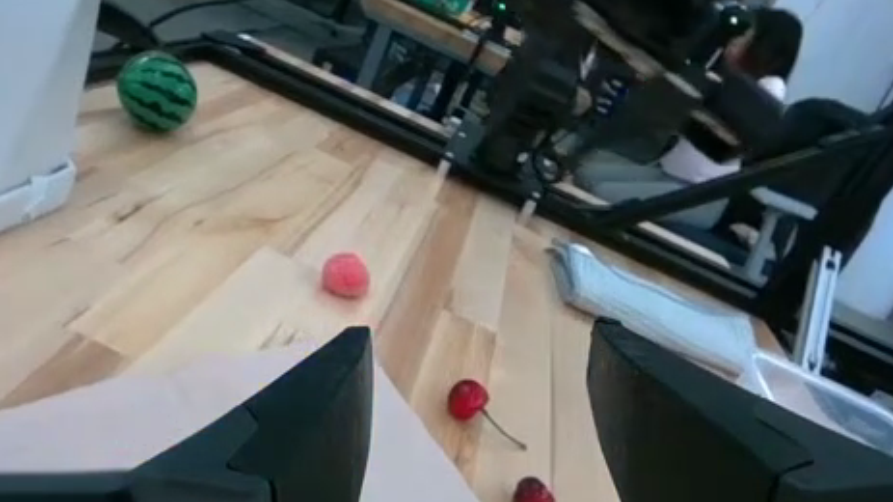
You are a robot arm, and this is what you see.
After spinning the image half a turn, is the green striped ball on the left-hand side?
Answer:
no
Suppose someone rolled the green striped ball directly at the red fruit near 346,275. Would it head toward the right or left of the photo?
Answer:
right
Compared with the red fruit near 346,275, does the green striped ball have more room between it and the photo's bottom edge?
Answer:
yes
